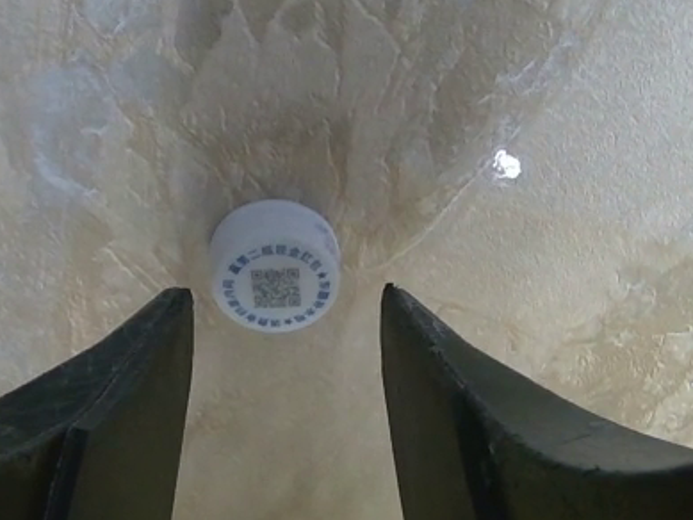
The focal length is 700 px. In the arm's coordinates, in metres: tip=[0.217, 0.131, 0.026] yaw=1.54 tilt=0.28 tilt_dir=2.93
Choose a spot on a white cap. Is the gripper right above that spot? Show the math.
White cap: at (273, 250)
Spot straight below the gripper: (282, 279)
Gap right in the image ~ -0.001 m
Gap up in the image ~ 0.008 m
Image right, in the arm's axes = (cos(yaw), sin(yaw)) = (cos(1.54), sin(1.54)) = (0.031, 1.000)
Image up, in the arm's axes = (-sin(yaw), cos(yaw)) = (-1.000, 0.031)
Move = gap right * image right + gap up * image up = -0.001 * (0.031, 1.000) + 0.008 * (-1.000, 0.031) = (-0.008, -0.001) m
New position = tip + move = (0.217, 0.131) + (-0.008, -0.001) = (0.209, 0.130) m
Distance to move = sqrt((-0.008)**2 + (-0.001)**2) = 0.008 m
Lined up (within 0.02 m)? 0.008 < 0.02, so yes
